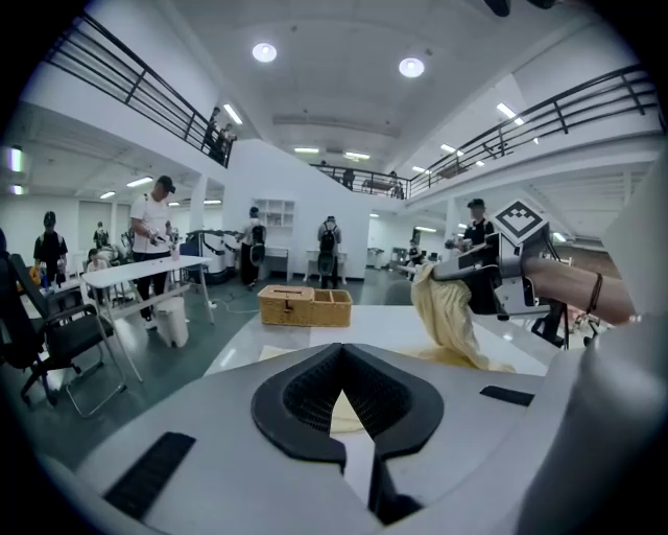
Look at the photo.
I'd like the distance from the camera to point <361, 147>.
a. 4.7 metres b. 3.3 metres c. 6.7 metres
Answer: c
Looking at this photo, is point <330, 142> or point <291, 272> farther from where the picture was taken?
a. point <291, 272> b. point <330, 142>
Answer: b
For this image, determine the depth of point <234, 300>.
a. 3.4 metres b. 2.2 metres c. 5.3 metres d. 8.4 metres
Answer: b
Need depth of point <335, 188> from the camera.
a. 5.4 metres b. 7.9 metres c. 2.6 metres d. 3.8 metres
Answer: d
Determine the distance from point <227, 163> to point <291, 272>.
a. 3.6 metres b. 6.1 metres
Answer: a
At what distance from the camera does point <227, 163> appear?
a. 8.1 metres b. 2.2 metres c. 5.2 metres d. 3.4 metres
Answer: d
